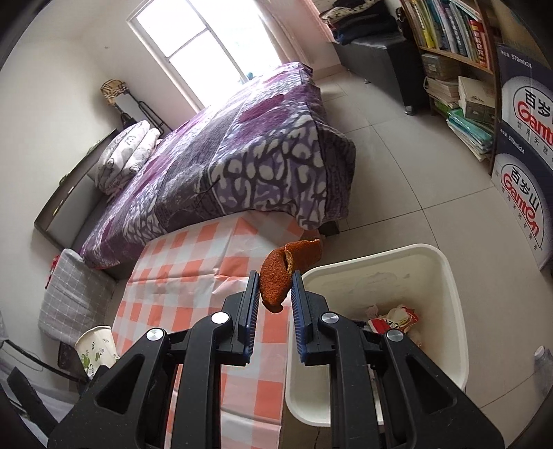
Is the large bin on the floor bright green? No, the large bin is white or cream-coloured.
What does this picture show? A dark gripper holds a small brownish-orange object near a white bin on a tiled floor, beside a bed with a purple patterned cover and a pinkish sheet.
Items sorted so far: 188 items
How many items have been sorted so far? 188 items have been sorted so far.
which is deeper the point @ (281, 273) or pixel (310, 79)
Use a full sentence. Depth comparison of the point @ (281, 273) and pixel (310, 79): the farther is pixel (310, 79).
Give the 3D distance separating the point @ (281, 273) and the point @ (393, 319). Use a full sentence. distance from the point @ (281, 273) to the point @ (393, 319) is roughly 34.2 cm
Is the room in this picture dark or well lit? The room is well lit, with bright light coming from a window at the top.
